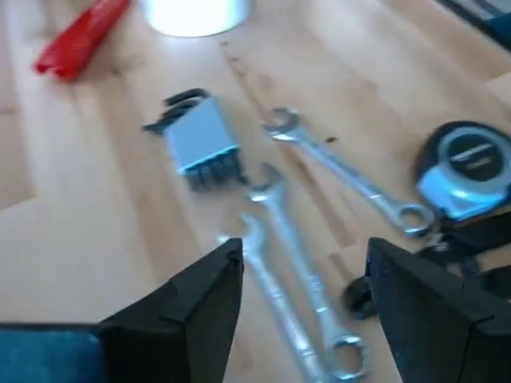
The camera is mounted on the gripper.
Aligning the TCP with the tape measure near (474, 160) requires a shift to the right.
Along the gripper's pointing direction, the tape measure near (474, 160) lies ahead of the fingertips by 4.2 in.
